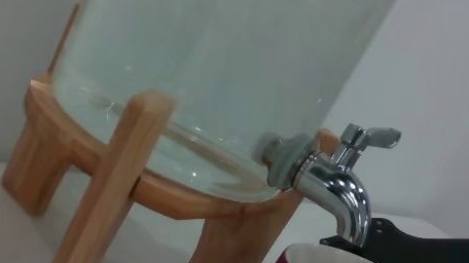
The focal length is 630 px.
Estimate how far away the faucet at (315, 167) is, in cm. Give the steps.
Real span: about 5.2 cm
Opposite edges: (257, 148), (361, 183)
Apparent span = sqrt((361 - 257)^2 + (183 - 148)^2) = 110 px
Distance from the camera = focal length * real span / apparent span = 630 * 5.2 / 110 = 29.8 cm
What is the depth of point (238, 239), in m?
0.375
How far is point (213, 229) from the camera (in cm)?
37.4
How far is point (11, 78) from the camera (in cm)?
42.9
